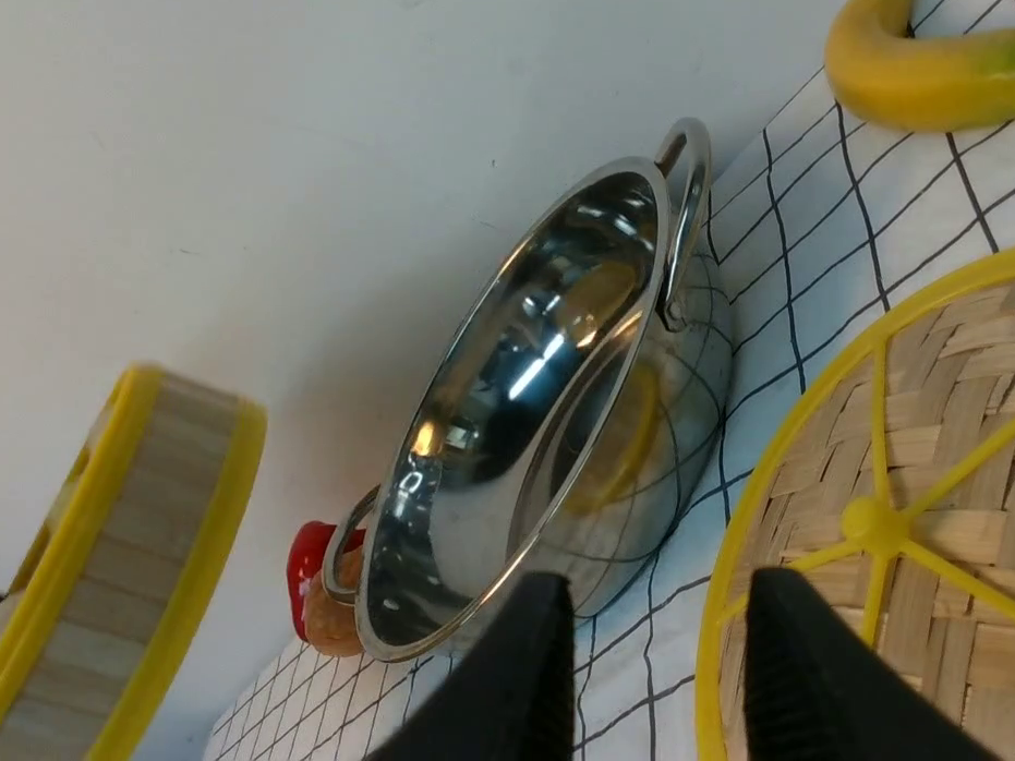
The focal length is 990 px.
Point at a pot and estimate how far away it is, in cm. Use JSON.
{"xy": [560, 437], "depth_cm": 58.3}
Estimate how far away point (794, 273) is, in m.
0.454
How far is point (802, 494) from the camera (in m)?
0.349
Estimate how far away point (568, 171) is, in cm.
58.6
